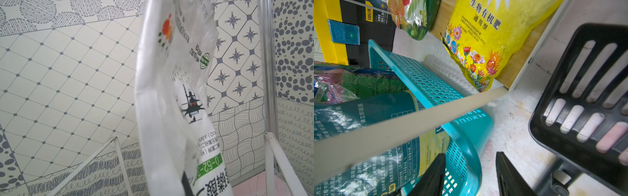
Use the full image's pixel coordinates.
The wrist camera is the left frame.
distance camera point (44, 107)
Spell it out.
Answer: forty-three centimetres
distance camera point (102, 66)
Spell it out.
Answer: forty-four centimetres
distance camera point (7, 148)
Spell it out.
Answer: forty-three centimetres
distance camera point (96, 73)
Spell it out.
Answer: forty-four centimetres
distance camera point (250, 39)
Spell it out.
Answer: fifty-three centimetres
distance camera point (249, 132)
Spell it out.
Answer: sixty-one centimetres
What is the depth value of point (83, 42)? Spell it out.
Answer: forty-two centimetres
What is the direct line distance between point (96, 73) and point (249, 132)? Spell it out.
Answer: fifty-eight centimetres
